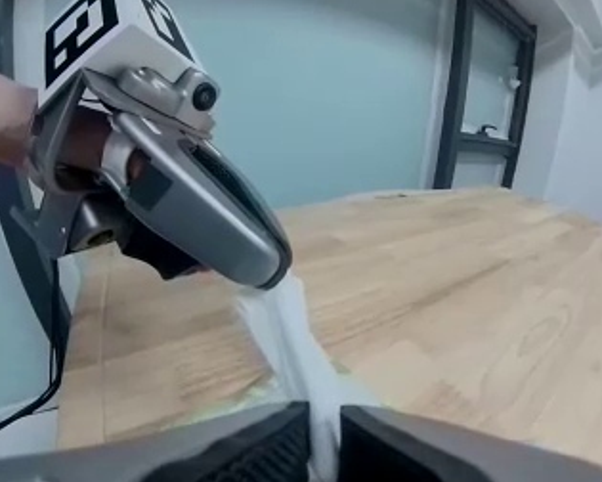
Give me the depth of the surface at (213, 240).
Roughly 12.7 centimeters.
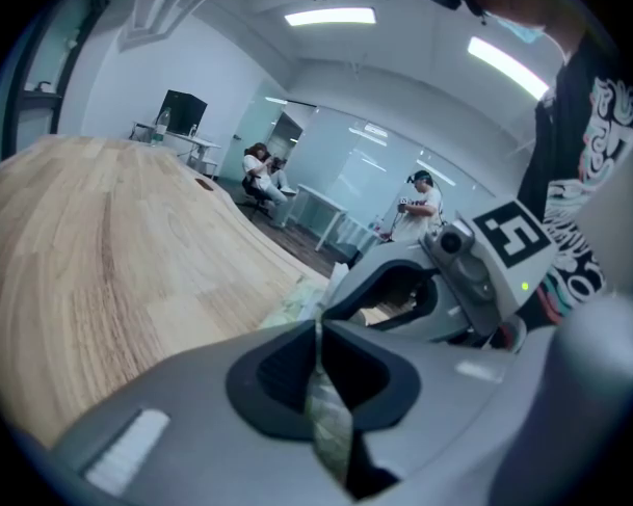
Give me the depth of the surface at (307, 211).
Roughly 309.1 centimeters.
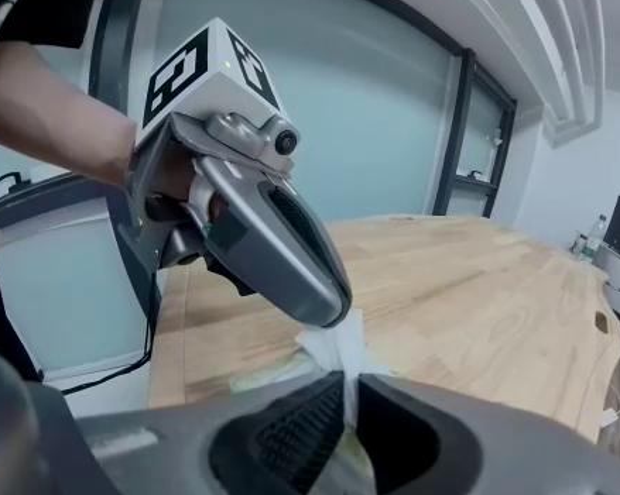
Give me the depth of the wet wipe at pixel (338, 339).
Roughly 11.2 centimeters.
